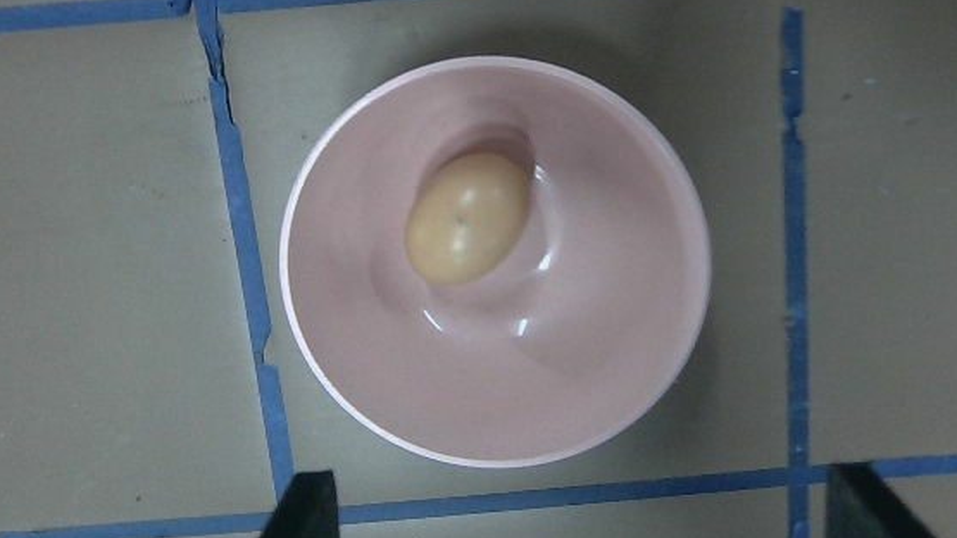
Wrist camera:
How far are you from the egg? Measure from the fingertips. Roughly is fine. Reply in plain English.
That's about 16 centimetres.
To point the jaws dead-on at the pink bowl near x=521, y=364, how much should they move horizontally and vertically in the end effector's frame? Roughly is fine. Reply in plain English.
You'd move 1 centimetre left and 3 centimetres down.
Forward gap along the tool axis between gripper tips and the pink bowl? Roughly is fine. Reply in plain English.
16 centimetres along the approach axis.
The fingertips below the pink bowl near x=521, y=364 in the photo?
Yes.
